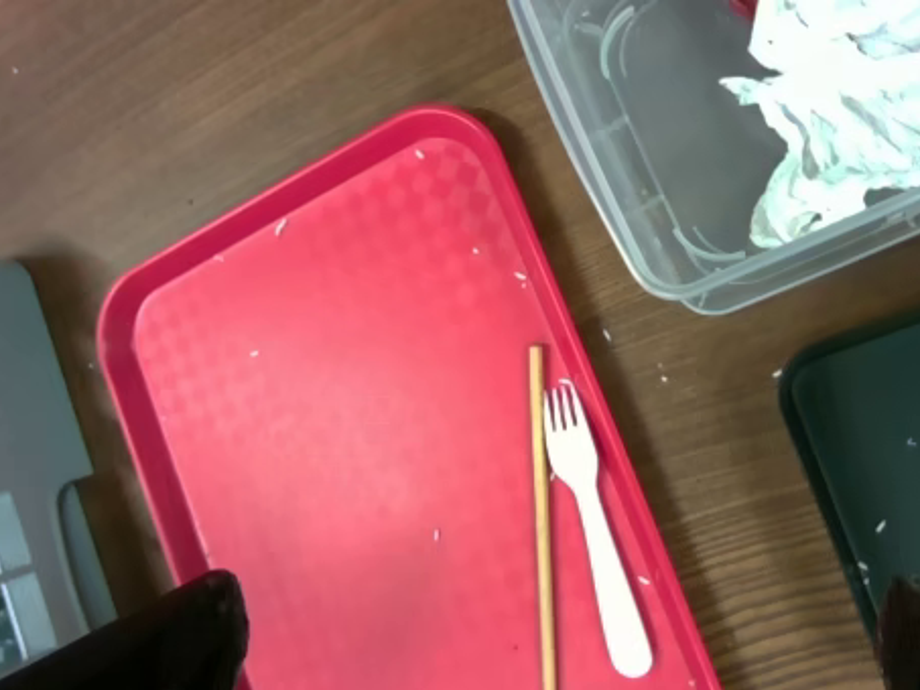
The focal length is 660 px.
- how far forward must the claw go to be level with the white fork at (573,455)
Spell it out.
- Two hundred twenty-eight millimetres
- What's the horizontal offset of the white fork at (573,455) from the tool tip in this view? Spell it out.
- Six millimetres right
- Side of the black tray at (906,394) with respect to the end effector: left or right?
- Right
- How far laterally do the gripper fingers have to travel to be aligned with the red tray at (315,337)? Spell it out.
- One hundred fifty-one millimetres left
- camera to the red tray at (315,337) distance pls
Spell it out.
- Four hundred millimetres
